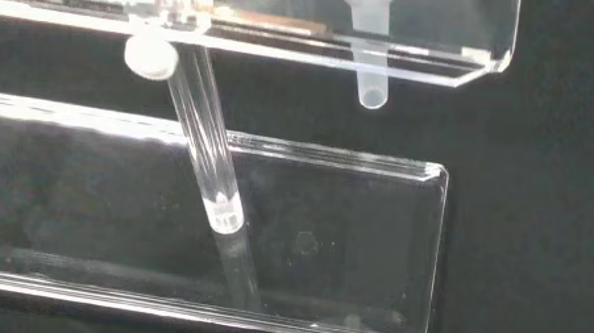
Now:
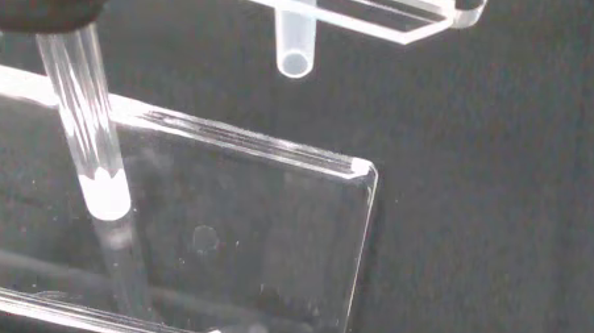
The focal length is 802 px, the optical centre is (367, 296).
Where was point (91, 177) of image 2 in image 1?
[213, 199]
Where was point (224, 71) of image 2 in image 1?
[310, 98]
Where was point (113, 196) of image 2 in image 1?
[231, 214]
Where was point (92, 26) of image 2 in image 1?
[212, 82]
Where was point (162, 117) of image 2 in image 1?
[262, 144]
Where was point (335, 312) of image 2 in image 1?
[419, 295]
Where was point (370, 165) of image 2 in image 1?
[441, 167]
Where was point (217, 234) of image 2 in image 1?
[315, 237]
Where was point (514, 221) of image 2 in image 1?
[573, 204]
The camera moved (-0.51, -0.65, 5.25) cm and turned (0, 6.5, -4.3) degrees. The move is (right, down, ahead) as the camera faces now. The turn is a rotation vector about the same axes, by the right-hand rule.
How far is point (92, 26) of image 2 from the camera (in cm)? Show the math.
In image 1: (212, 82)
Lens distortion: small
Corrected for the turn = (212, 82) rotated by (0, -6.5, 4.3) degrees = (132, 61)
Parallax in x = 132 - 92 = 40 px
Pixels from centre = 132 - 367 = -235 px
Depth = (focal length · move right - pixels from centre · move ahead) / parallax = (802 · (-0.51) - (-235) · 5.25) / 40 = (-409.02 - (-1233.75)) / 40 = 824.73 / 40 = 20.6 cm
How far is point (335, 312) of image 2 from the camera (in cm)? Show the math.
In image 1: (419, 295)
Lens distortion: small
Corrected for the turn = (419, 295) rotated by (0, -6.5, 4.3) degrees = (328, 295)
Parallax in y = 295 - 312 = -17 px
Pixels from centre = 295 - 296 = -1 px
Depth = (focal length · move down - pixels from centre · move ahead) / parallax = (802 · (-0.65) - (-1) · 5.25) / (-17) = (-521.3 - (-5.25)) / (-17) = -516.05 / (-17) = 30.4 cm
